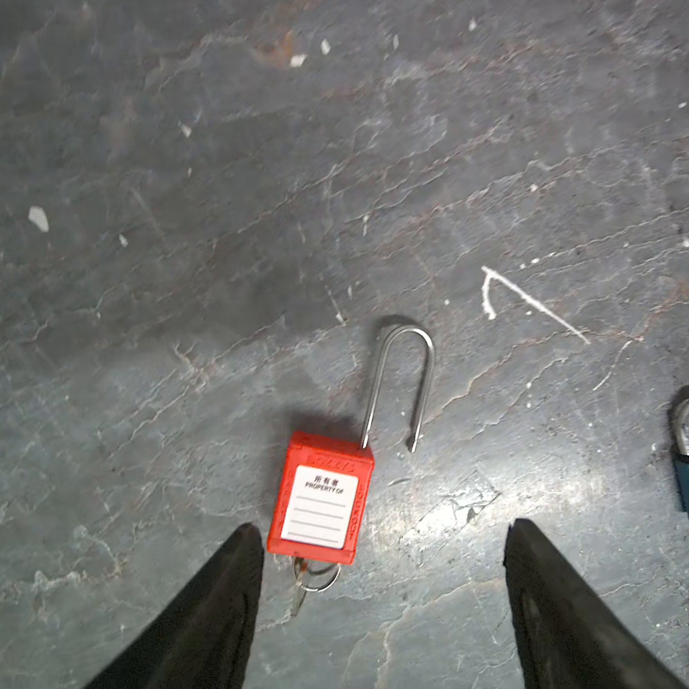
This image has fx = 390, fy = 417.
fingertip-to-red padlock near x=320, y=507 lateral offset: left 0.03 metres
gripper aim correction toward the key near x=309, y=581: left 0.04 metres / down 0.10 metres
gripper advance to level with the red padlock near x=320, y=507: 0.06 metres
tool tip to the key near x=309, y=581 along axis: 0.06 metres
